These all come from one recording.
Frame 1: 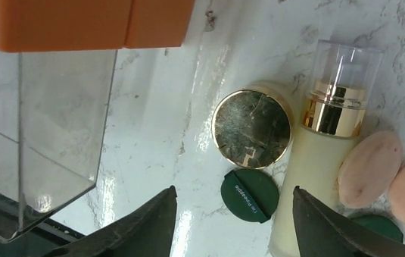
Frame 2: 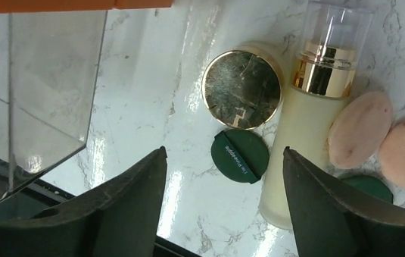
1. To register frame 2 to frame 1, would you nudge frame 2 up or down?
down
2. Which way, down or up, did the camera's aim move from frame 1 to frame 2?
down
